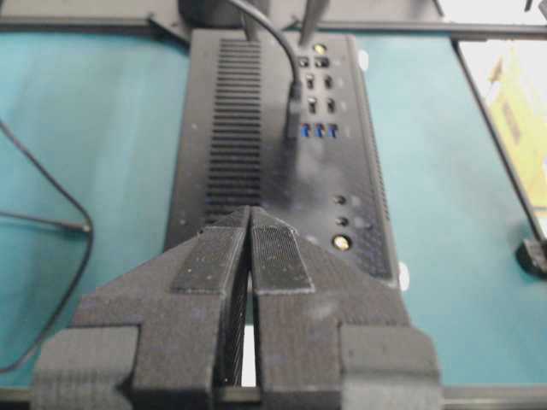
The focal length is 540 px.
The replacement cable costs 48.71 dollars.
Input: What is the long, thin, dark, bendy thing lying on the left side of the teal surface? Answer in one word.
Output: Cable
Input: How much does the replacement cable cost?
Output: The replacement cable costs 48.71 dollars.
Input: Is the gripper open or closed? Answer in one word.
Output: Closed
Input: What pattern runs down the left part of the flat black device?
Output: It has a column of narrow parallel slots, like vents.
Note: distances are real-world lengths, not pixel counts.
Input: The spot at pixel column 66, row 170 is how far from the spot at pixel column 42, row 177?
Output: approx. 25 mm
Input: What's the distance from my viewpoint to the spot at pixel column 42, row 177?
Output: approx. 562 mm
